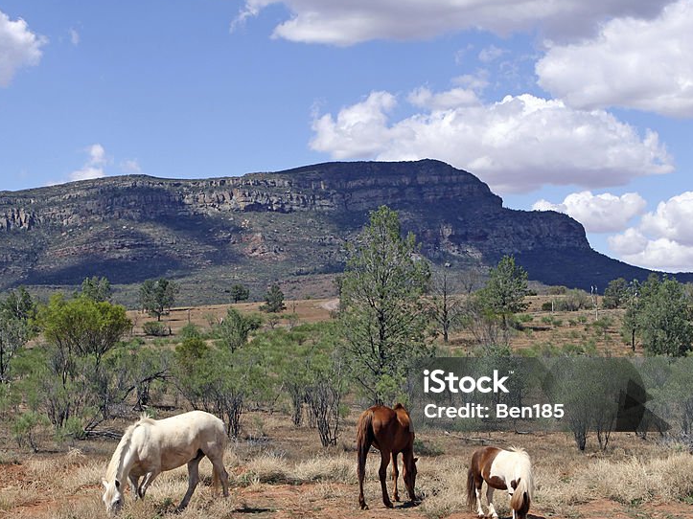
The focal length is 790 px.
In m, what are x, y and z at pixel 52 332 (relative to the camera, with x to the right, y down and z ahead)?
(-14.96, 3.73, 39.65)

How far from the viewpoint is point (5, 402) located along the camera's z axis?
93.1 ft

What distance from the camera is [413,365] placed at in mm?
25825

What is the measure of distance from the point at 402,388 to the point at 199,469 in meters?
10.0

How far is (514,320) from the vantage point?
71.3 m

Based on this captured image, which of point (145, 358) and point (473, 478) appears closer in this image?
point (473, 478)

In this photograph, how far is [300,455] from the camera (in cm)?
2226

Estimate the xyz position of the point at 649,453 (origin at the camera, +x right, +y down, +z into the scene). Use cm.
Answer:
(897, 577, 2375)

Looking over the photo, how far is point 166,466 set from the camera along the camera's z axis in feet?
45.2

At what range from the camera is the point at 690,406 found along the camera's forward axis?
92.5 ft

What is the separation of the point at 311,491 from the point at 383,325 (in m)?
9.47

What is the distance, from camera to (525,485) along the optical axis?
42.4 feet

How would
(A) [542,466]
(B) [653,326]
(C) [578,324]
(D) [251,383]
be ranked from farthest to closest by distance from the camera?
(C) [578,324] → (B) [653,326] → (D) [251,383] → (A) [542,466]

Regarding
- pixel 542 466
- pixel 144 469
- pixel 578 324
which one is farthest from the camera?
pixel 578 324

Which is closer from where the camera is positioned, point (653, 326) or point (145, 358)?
point (145, 358)

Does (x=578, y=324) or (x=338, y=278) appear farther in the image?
(x=578, y=324)

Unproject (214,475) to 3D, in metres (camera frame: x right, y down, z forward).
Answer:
(-2.48, 4.05, 14.64)

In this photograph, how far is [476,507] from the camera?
14.1 m

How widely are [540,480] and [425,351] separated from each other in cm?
854

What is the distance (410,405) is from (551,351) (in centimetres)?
2429

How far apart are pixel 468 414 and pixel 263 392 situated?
371 inches

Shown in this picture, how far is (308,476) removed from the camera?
17.7 metres

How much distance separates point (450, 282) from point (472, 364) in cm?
3875
